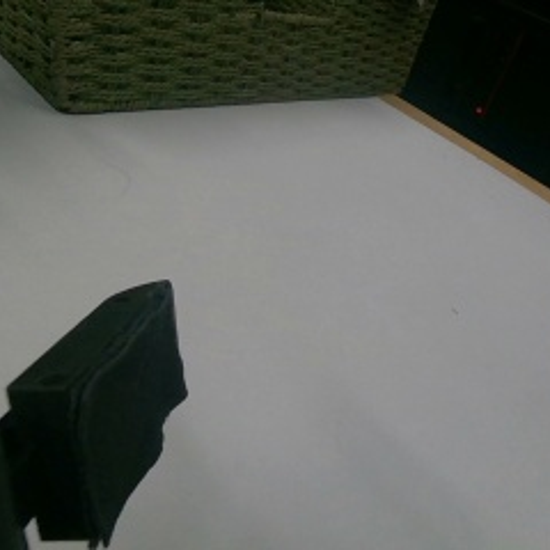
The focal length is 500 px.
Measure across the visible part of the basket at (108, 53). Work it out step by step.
True size ≈ 36.7 cm
Edge pixels: (3, 56), (413, 56)
Size in pixels = 413 - 3 = 410 px
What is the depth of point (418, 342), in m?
0.25
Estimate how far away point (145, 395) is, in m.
0.08
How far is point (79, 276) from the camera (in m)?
0.21
